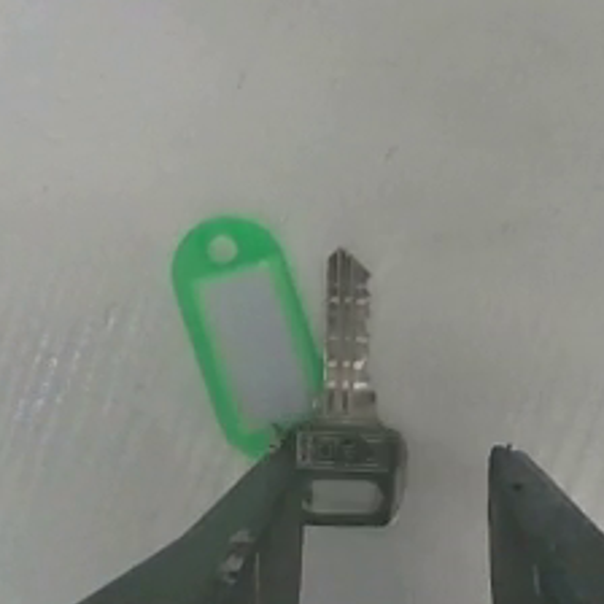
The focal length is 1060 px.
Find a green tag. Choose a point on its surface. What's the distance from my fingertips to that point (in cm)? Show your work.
Where the fingertips would meet: pixel (392, 475), depth ~ 14.9 cm
Green tag: pixel (257, 357), depth ~ 20.3 cm
Ahead = object depth - fingertip depth = 20.3 - 14.9 = 5.4 cm
Right of the fingertips ~ -2.6 cm
Down from the fingertips ~ -1.6 cm
Total distance = sqrt(ahead**2 + right**2 + down**2) = sqrt(5.4**2 + (-2.6)**2 + (-1.6)**2) = 6.2 cm
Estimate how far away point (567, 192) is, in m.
0.208
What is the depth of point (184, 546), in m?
0.104
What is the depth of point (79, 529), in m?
0.199
